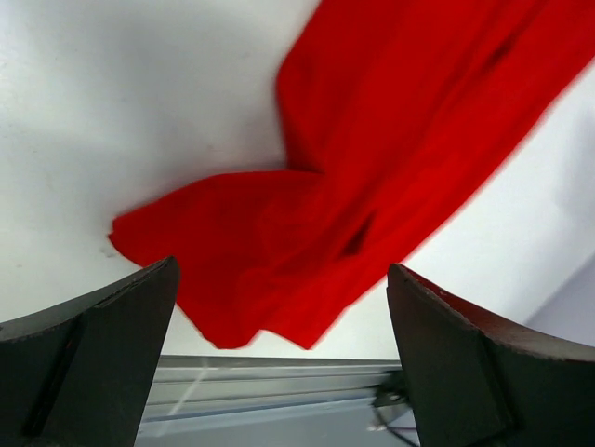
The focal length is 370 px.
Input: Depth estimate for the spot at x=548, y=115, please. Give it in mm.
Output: about 317mm
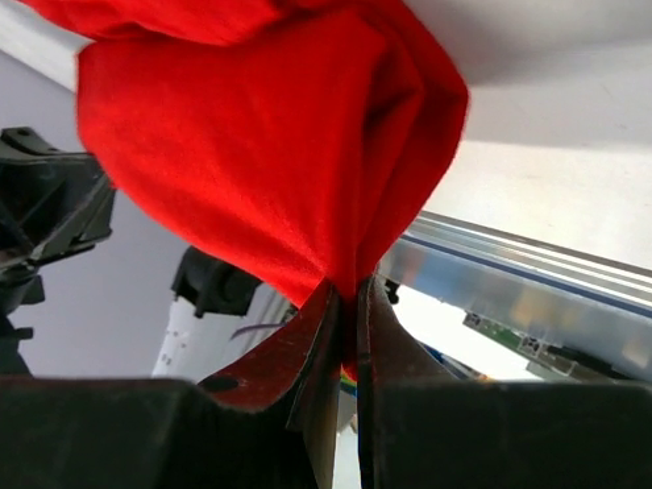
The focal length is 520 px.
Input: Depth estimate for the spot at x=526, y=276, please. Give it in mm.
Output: about 349mm
